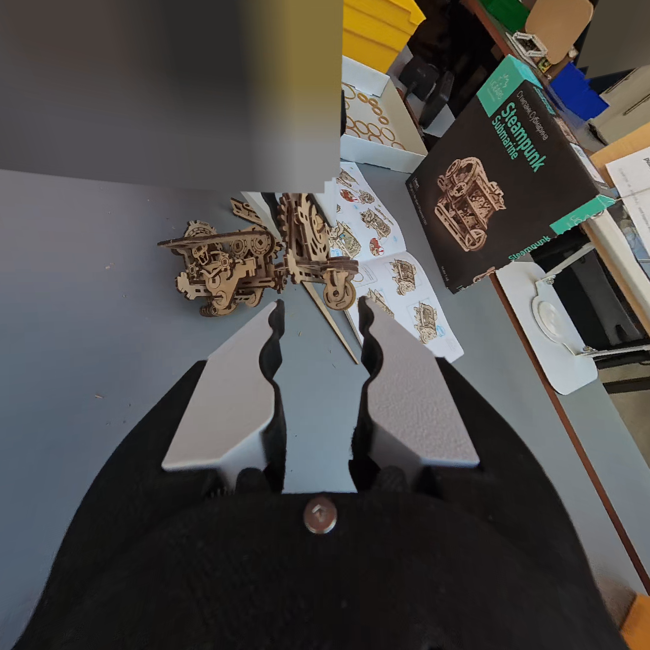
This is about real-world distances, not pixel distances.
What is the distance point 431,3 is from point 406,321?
3.365 metres

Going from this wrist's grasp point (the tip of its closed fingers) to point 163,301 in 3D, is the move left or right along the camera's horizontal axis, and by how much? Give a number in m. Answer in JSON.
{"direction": "left", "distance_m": 0.124}

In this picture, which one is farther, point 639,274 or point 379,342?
point 639,274

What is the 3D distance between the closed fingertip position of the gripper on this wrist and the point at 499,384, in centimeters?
31.3

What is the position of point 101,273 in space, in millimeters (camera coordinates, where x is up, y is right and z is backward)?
(38, -165, -201)

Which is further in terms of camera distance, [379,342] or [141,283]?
[141,283]

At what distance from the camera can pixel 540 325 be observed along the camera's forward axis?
43.6 cm

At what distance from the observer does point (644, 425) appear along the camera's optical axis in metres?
2.077

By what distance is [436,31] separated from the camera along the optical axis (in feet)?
7.163

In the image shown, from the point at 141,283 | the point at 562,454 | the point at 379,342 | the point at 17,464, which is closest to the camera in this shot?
the point at 379,342

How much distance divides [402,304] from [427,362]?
237mm

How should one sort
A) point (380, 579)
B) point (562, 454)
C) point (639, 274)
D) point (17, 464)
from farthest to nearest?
1. point (562, 454)
2. point (639, 274)
3. point (17, 464)
4. point (380, 579)

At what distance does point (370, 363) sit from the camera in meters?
0.110

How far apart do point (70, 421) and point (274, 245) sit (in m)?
0.172

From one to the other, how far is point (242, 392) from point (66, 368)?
16.7cm

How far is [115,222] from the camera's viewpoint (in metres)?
0.218

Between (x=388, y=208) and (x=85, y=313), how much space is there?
14.18 inches

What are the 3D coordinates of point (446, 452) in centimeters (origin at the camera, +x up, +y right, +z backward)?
(-3.0, 2.9, -6.5)

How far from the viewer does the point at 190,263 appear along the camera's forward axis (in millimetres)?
197

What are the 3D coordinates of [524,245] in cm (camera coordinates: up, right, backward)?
(8.4, 21.1, -28.8)

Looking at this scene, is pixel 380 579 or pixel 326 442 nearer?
pixel 380 579

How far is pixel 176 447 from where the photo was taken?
66 millimetres

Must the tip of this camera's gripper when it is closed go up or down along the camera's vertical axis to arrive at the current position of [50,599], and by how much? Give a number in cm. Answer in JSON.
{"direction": "down", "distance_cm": 5.7}

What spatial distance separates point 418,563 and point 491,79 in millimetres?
439

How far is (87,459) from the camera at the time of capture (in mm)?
161

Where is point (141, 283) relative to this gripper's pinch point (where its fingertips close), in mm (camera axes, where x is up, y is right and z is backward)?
(19, -140, -57)

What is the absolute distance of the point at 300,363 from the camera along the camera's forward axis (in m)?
0.243
